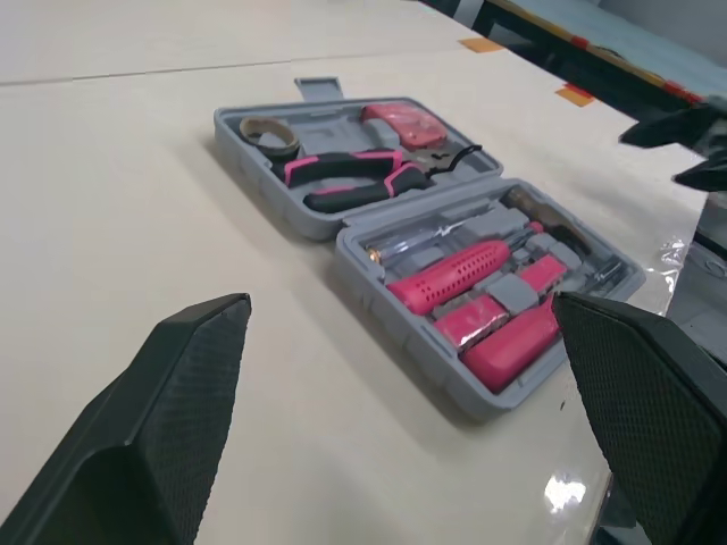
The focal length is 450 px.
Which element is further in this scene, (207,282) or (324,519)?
(207,282)

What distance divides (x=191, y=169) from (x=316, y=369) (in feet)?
0.46

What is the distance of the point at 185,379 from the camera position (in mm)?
68

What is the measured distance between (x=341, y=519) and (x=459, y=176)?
25.0cm

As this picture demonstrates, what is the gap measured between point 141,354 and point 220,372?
0.057 feet

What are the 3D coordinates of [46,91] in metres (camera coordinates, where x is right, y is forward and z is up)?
(-0.187, 0.261, 0.106)

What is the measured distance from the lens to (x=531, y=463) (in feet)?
0.59

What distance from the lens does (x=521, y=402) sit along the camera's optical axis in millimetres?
185

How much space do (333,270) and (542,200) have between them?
0.623 feet

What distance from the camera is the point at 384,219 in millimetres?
247

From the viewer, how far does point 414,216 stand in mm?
259

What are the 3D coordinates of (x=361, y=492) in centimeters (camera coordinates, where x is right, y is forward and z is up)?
(-0.1, 15.3, -7.6)

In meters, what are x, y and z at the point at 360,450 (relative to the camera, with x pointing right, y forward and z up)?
(-0.001, 0.163, -0.065)

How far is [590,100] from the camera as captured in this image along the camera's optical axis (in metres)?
0.67

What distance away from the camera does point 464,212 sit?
288 millimetres

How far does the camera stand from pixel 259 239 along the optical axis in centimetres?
22.5

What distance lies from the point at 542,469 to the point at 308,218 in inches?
6.21

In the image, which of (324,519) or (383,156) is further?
(383,156)

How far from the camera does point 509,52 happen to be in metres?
0.72

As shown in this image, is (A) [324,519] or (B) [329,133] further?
(B) [329,133]

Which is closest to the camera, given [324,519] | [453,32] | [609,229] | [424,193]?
[324,519]

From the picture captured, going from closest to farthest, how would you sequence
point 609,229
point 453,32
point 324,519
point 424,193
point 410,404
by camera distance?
point 324,519, point 410,404, point 424,193, point 609,229, point 453,32

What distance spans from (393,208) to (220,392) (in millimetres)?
192
